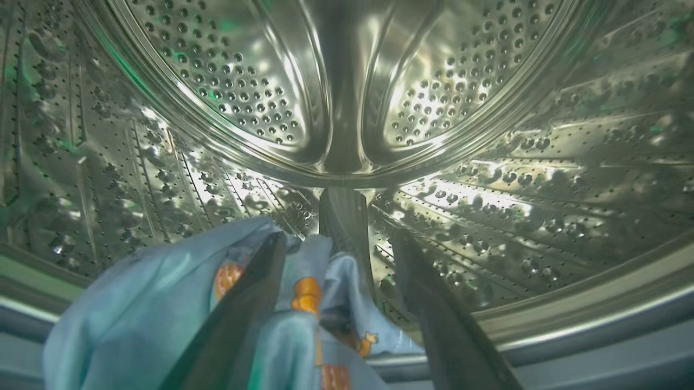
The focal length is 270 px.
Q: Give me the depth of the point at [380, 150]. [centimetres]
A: 36.9 cm
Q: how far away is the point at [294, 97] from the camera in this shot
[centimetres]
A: 32.7 cm
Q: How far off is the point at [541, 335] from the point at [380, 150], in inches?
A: 11.5 in
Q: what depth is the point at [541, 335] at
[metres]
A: 0.117 m
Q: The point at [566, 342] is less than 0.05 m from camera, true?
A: no
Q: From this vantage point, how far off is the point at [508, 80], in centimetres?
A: 29.9 cm
